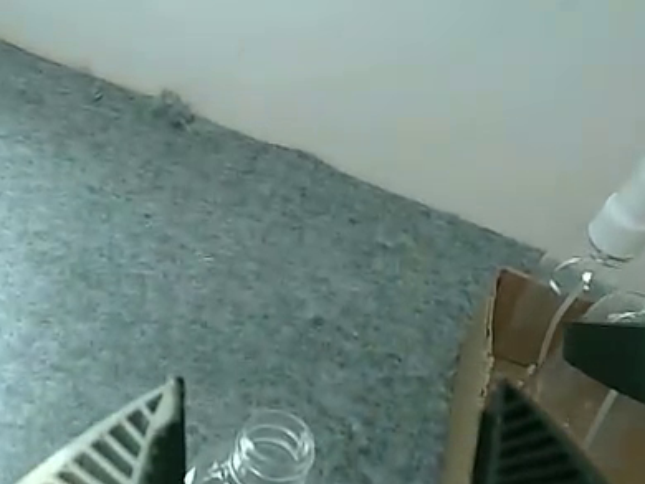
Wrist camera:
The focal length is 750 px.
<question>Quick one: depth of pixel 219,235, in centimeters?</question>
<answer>43.2 cm</answer>
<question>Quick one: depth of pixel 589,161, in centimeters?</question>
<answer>48.9 cm</answer>
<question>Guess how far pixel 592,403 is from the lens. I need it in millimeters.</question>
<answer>274 mm</answer>
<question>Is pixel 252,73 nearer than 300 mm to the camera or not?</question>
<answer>no</answer>
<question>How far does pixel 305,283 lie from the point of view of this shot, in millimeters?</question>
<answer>421 mm</answer>
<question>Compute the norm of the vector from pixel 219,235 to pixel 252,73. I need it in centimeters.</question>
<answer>14.0 cm</answer>
